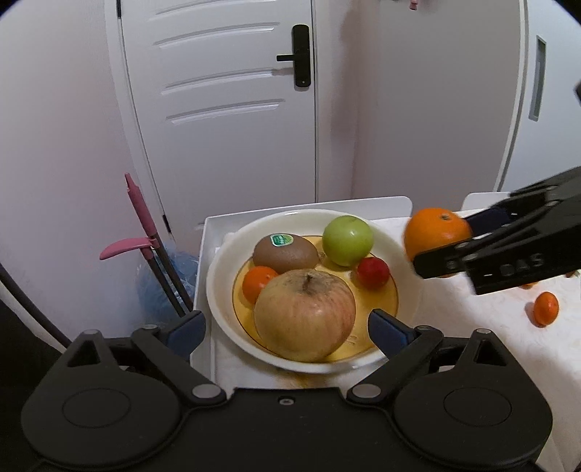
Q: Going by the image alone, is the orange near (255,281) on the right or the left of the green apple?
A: Left.
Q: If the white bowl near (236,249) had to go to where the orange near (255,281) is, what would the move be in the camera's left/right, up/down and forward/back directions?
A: 0.025 meters to the right, 0.027 meters down, 0.048 meters back.
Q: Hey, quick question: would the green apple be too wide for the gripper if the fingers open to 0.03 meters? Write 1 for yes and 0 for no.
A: 1
